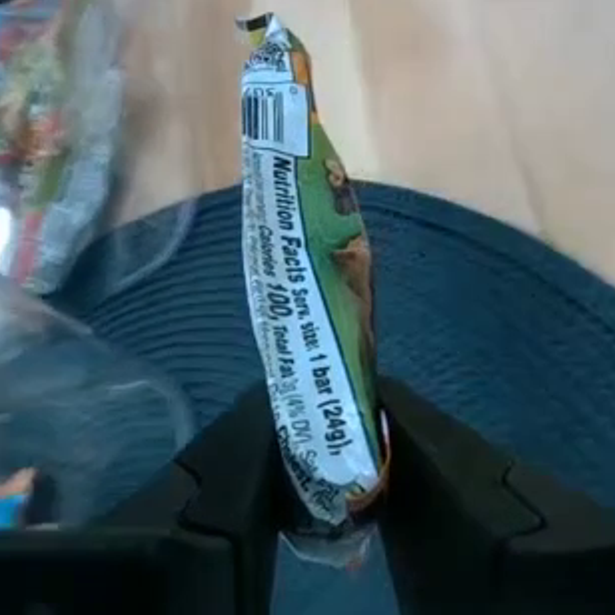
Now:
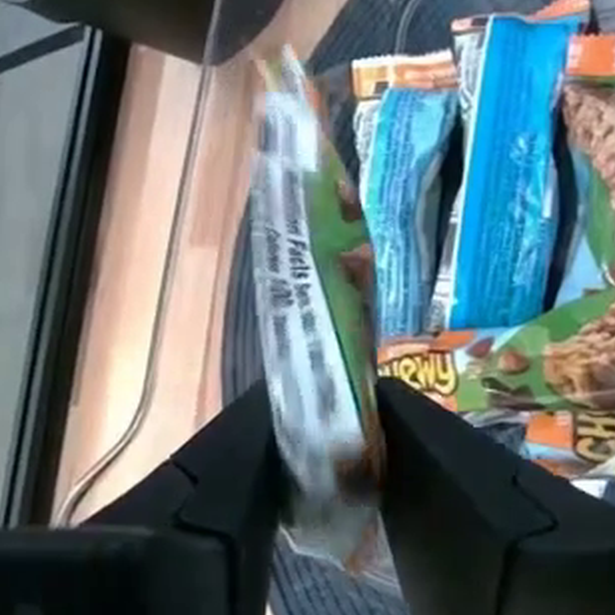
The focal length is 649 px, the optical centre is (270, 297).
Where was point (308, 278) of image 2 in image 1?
moved
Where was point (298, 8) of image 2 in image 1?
out of view
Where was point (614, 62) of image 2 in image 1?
hidden
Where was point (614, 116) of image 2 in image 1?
out of view
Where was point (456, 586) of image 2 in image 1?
on the gripper
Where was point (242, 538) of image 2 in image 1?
on the gripper
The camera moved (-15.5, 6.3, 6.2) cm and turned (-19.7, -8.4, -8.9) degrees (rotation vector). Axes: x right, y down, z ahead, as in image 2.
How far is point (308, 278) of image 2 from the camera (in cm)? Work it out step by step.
Match in image 1: it moved, so can't triangulate
Depth by eye ≈ 8.8 cm
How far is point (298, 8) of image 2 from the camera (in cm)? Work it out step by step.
Match in image 1: out of view, so can't triangulate
Depth by eye ≈ 29.0 cm
